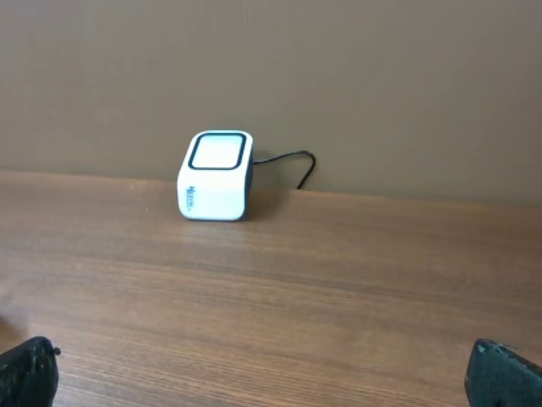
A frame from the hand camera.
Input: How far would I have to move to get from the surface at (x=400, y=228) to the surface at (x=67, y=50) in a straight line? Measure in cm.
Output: Roughly 56.2 cm
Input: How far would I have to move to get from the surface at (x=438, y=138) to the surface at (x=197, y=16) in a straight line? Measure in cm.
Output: Roughly 37.4 cm
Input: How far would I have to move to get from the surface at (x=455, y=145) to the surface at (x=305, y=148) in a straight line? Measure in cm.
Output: Roughly 20.7 cm
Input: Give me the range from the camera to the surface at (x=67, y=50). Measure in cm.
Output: Roughly 65.5 cm
